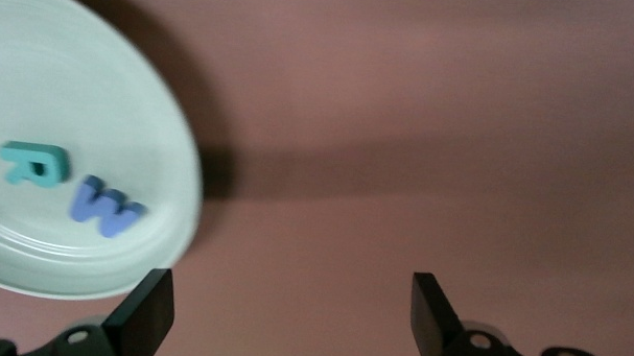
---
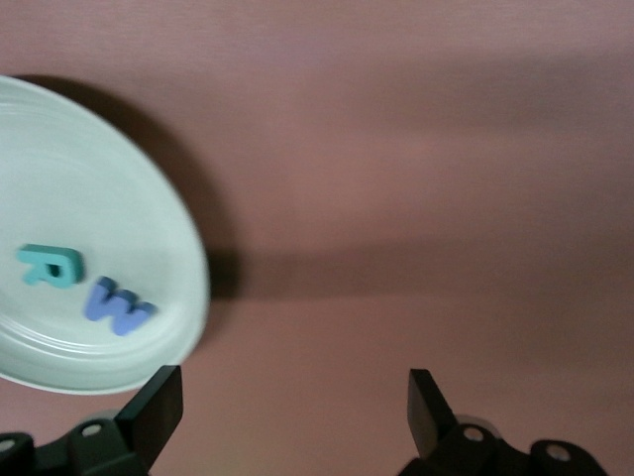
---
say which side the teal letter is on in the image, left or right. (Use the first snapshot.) Left.
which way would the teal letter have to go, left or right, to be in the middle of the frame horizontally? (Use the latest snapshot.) Right.
